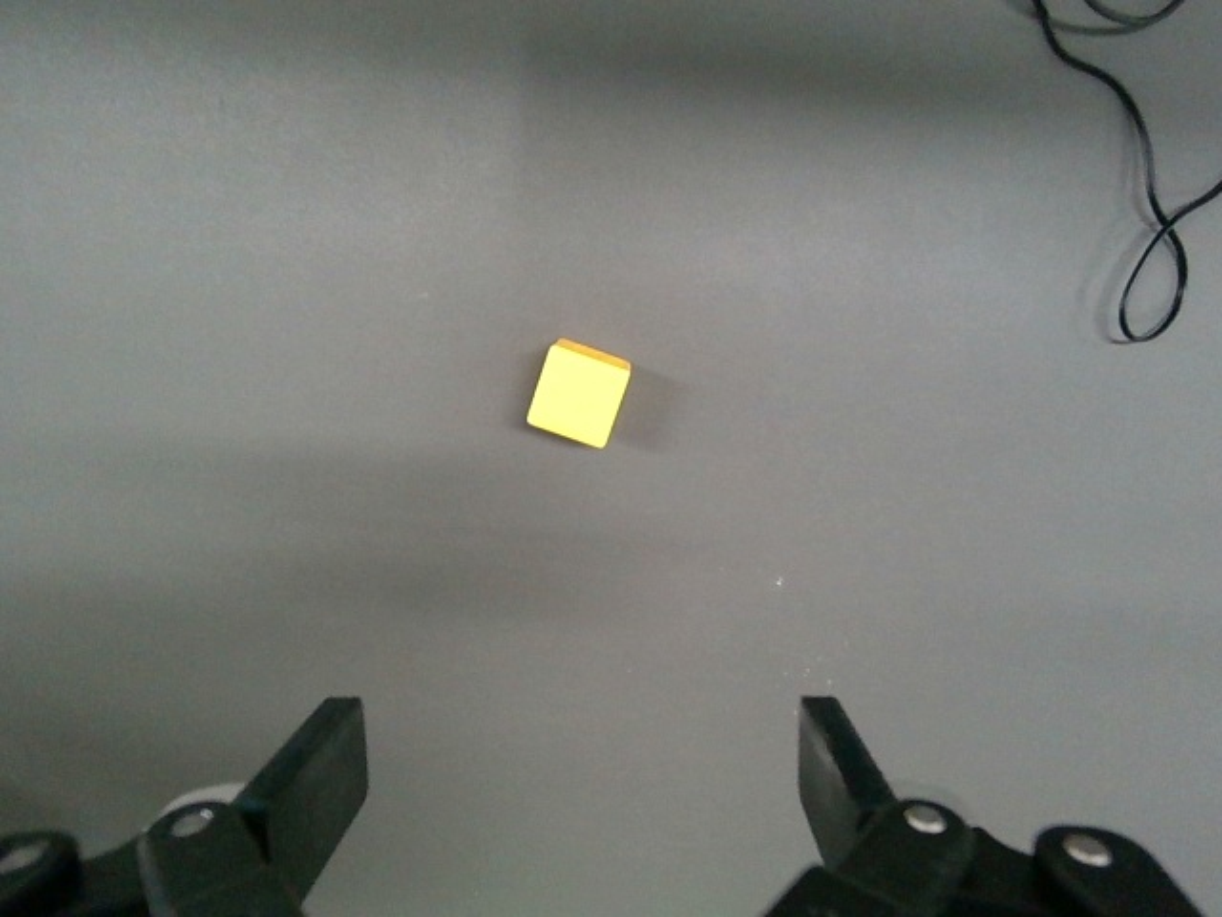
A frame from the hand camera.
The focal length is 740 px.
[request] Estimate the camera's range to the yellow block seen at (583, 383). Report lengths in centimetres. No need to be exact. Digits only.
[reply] 44
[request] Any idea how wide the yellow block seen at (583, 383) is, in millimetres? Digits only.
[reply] 50
